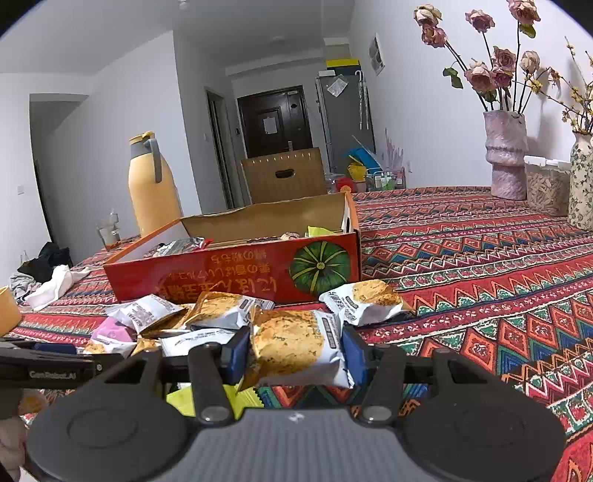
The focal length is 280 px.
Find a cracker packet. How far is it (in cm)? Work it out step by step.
Location: (369, 301)
Opposite edges: (330, 309), (400, 296)
Apparent size = sqrt((400 - 330)^2 + (309 - 296)^2) = 71 px
Physical size: about 6.3 cm
Depth = focal length * physical size / apparent size = 280 * 6.3 / 71 = 24.8 cm
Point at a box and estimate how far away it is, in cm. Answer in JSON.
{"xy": [281, 271], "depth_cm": 27.0}
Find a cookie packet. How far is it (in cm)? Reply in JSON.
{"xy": [215, 308], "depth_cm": 24.2}
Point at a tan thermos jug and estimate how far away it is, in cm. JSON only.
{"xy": [153, 193], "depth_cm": 66.5}
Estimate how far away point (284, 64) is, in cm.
385.2
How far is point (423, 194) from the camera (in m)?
0.673
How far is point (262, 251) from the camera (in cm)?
26.2
